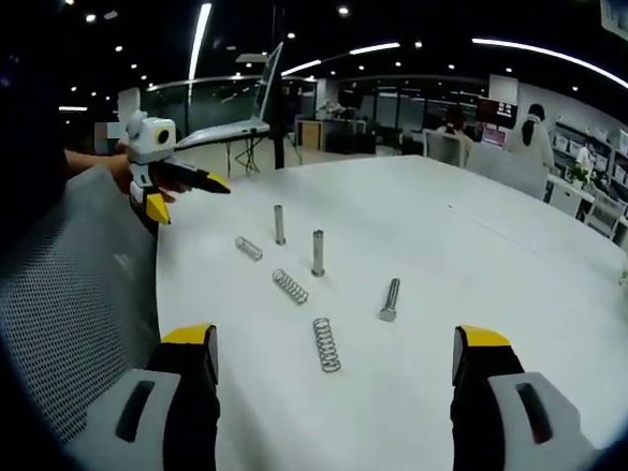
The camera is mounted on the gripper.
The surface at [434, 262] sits 295 mm from the camera.
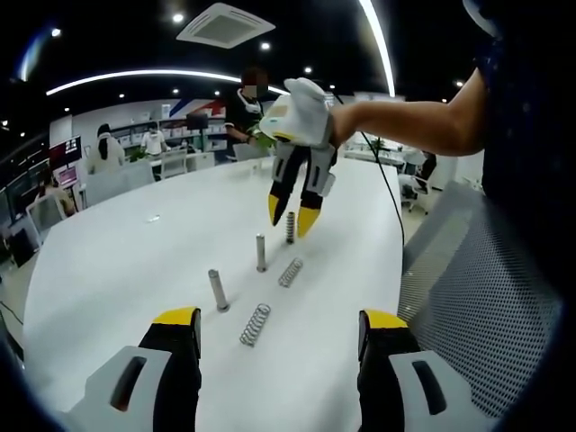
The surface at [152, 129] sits 3451 mm from the camera.
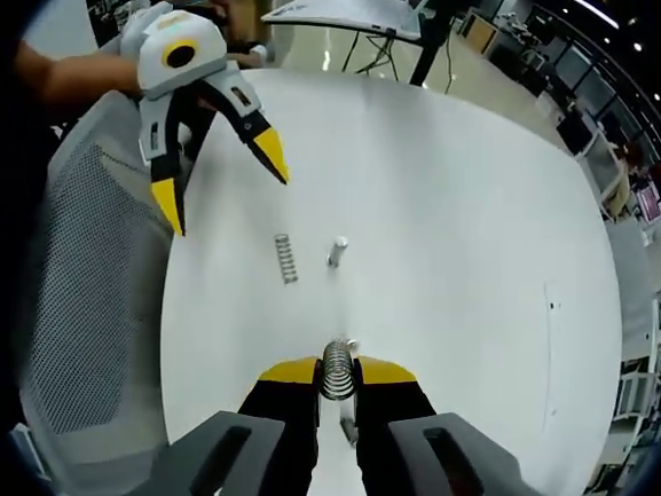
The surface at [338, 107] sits 367 mm from the camera.
